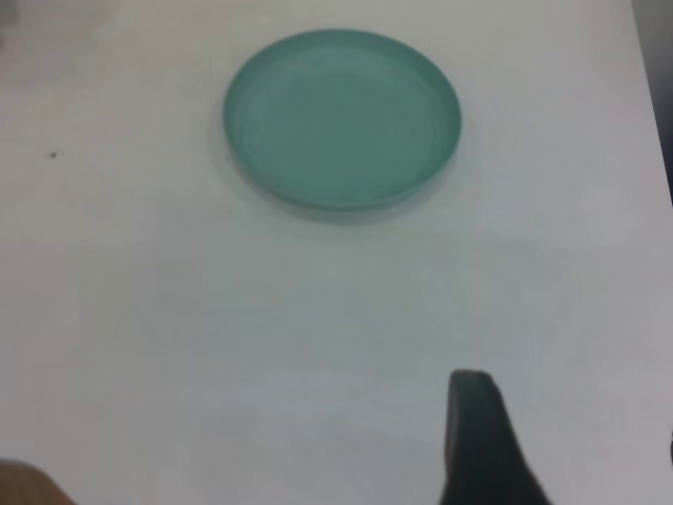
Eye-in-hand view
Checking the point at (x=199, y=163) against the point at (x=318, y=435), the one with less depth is the point at (x=318, y=435).
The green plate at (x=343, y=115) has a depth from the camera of 563 millimeters.
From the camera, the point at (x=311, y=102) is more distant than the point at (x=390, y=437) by 142 millimeters.
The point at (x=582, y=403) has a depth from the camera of 444 millimeters.
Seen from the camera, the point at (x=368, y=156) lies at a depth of 541 millimeters.
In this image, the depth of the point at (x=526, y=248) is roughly 506 millimeters.
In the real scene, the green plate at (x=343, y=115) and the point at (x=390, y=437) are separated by 282 millimeters, point to point.
